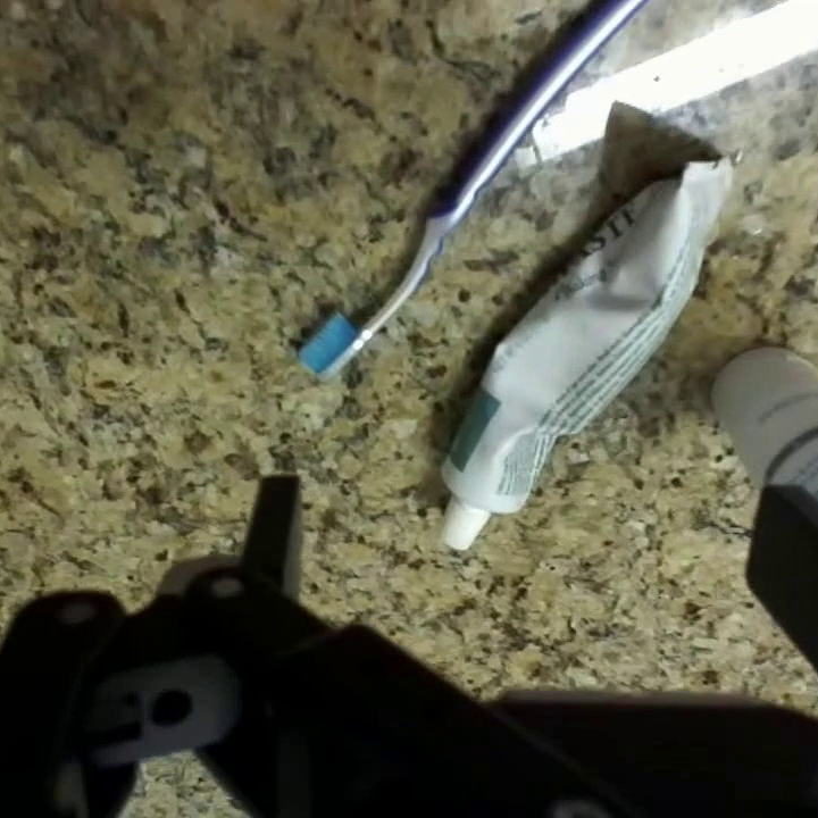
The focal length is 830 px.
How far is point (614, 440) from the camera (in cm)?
33.6
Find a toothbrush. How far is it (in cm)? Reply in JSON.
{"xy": [491, 160], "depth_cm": 26.9}
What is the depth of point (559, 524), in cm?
36.0
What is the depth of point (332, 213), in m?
0.29
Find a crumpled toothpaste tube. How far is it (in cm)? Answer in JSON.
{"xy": [591, 328], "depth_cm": 28.1}
